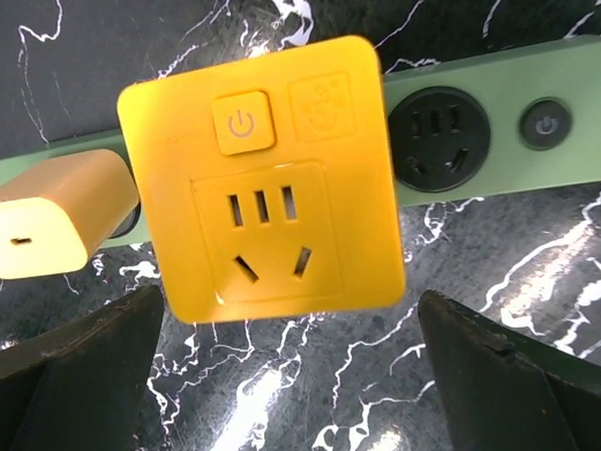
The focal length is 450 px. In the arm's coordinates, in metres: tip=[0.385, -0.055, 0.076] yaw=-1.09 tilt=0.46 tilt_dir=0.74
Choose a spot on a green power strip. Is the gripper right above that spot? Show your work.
Green power strip: at (591, 77)
Spot straight below the gripper: (311, 228)
Error right in the image ≈ 0.090 m
Error up in the image ≈ 0.069 m
Image right, in the arm's axes = (cos(yaw), sin(yaw)) = (cos(-1.09), sin(-1.09)) = (0.462, -0.887)
Image up, in the arm's axes = (-sin(yaw), cos(yaw)) = (0.887, 0.462)
Move = error right × image right + error up × image up = 0.090 × (0.462, -0.887) + 0.069 × (0.887, 0.462) = (0.103, -0.048) m
New position = tip + move = (0.385, -0.055) + (0.103, -0.048) = (0.488, -0.103) m
Distance to move = √(0.103² + (-0.048)²) = 0.114 m
Lined up (within 0.02 m)? 0.114 ≥ 0.02, so no
